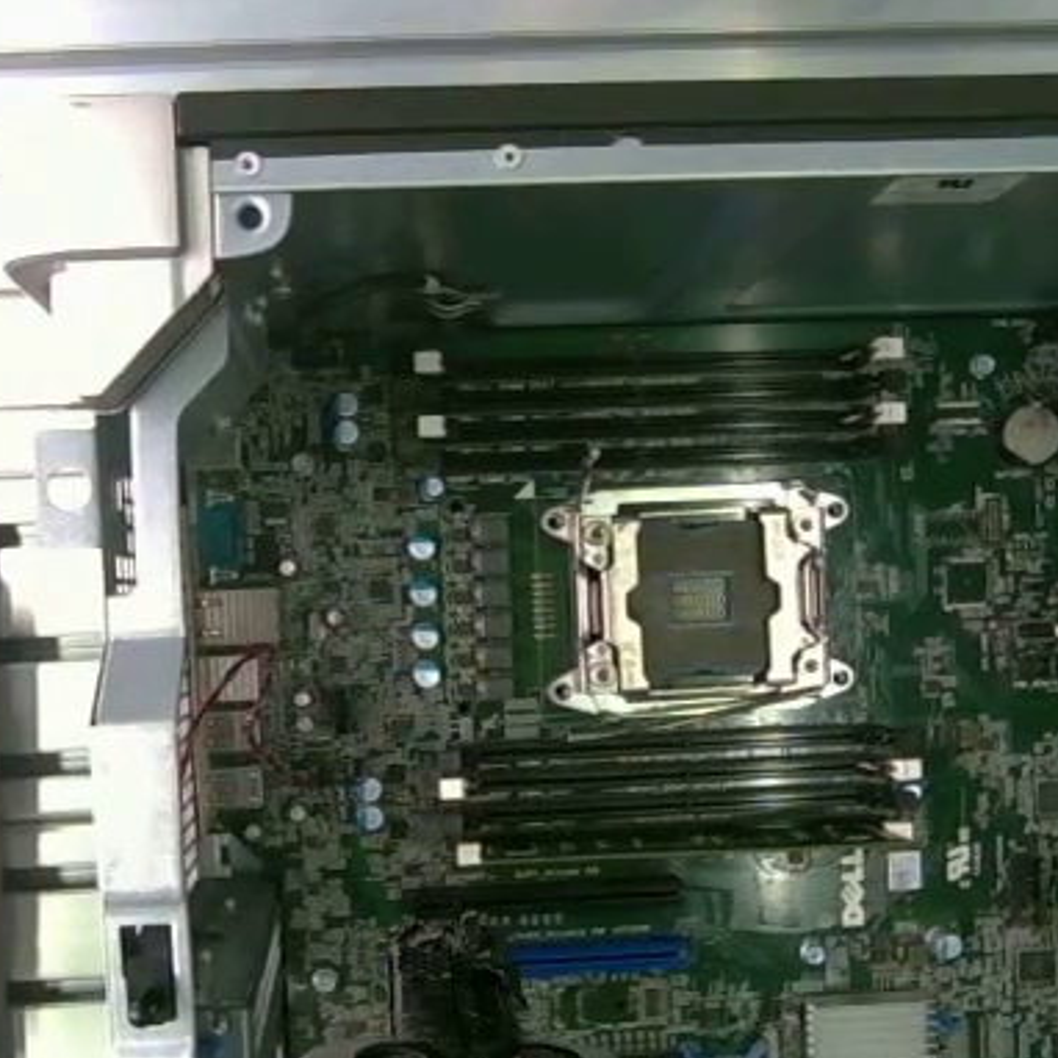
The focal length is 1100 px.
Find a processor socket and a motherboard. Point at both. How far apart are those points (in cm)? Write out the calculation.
Processor socket: pixel (699, 583), depth ≈ 35.9 cm
Motherboard: pixel (674, 652), depth ≈ 35.9 cm
Difference in the image plane ≈ 2.4 cm
Depth difference = 35.9 - 35.9 = 0.0 cm
Straight-line distance = √(difference in the image plane² + depth difference²) = √(2.4² + 0.0²) = 2.4 cm
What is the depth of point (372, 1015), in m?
0.364
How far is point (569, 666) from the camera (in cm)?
36.0
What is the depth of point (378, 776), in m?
0.360
